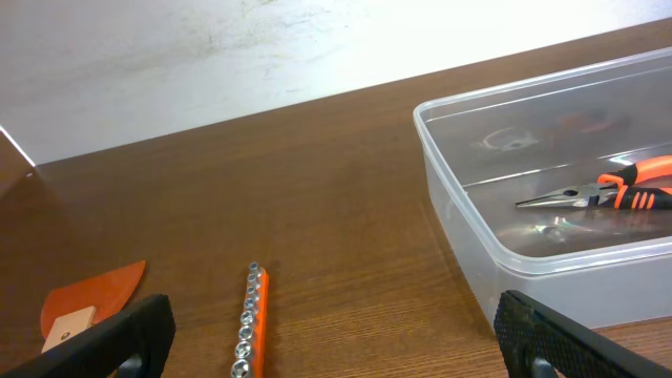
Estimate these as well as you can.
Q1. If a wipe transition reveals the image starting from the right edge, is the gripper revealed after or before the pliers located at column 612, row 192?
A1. after

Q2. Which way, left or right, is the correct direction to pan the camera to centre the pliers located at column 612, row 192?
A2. right

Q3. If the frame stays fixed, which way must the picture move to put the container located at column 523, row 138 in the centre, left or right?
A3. left

